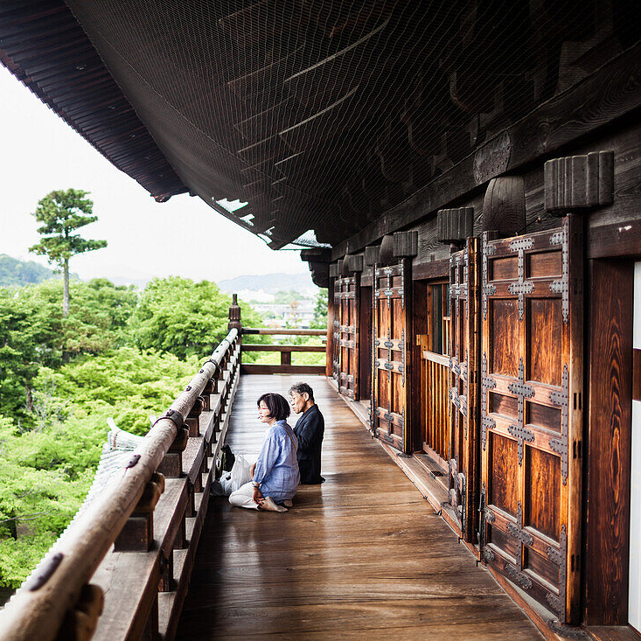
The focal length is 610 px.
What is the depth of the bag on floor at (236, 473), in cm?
420.3
